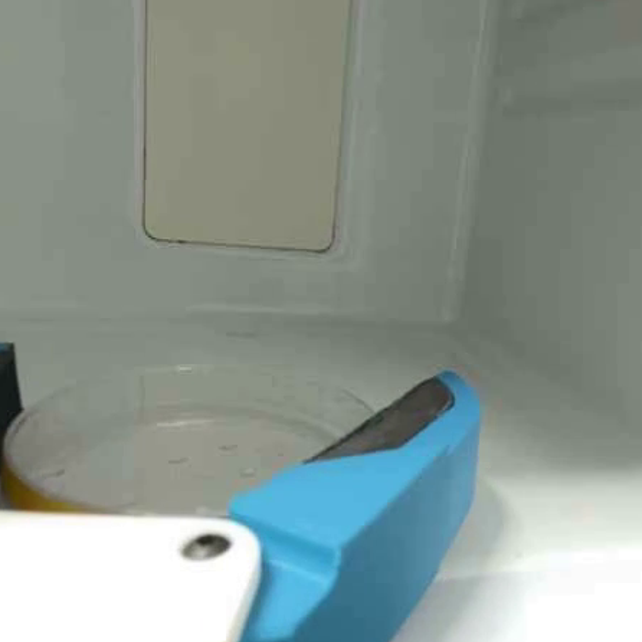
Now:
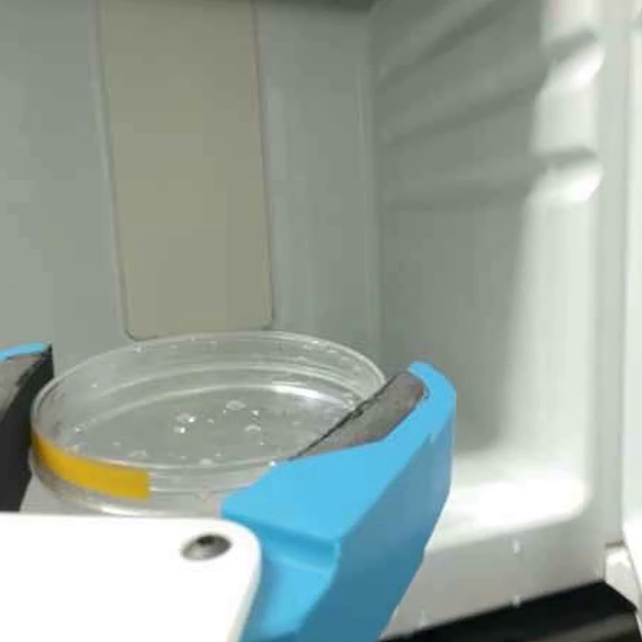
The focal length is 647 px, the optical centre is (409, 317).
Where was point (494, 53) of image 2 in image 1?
out of view
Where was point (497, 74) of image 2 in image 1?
out of view
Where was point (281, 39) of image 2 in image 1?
out of view
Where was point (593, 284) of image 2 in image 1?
out of view
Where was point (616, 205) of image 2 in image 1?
out of view
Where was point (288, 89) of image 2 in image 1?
out of view
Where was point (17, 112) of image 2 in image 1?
out of view
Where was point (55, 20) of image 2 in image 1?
out of view
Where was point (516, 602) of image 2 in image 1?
out of view
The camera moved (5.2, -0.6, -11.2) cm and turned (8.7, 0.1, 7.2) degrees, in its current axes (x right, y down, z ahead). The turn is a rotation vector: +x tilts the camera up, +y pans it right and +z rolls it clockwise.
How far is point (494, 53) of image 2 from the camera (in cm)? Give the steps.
Same point in image 1: out of view, so can't triangulate
Depth ≈ 30.3 cm
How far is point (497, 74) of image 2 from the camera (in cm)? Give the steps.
Same point in image 1: out of view, so can't triangulate
Depth ≈ 30.2 cm
